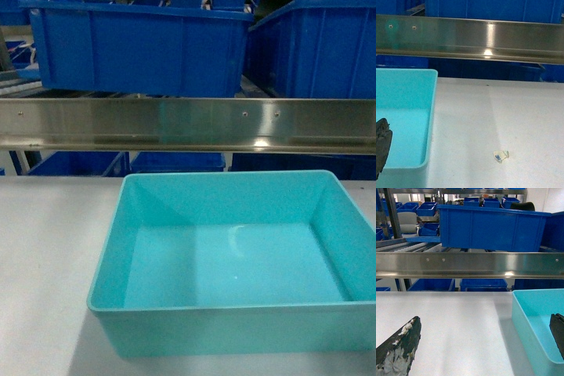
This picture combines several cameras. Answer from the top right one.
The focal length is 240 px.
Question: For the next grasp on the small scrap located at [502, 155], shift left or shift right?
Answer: The side of the gripper that the small scrap located at [502, 155] is on is the right.

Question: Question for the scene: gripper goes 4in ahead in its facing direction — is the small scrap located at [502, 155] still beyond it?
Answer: yes

